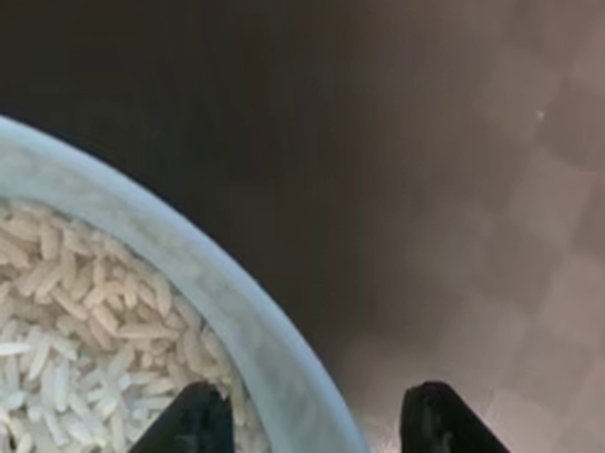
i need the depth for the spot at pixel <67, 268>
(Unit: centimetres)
Looks like 11.0 cm.

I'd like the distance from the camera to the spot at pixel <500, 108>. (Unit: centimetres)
That's 12.4 cm.

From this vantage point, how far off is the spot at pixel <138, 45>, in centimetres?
It's roughly 11.7 cm from the lens.

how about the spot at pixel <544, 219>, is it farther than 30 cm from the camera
Nope.

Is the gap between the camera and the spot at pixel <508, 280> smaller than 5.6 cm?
Nope.

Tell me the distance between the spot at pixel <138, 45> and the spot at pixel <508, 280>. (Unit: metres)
That's roughly 0.068 m.

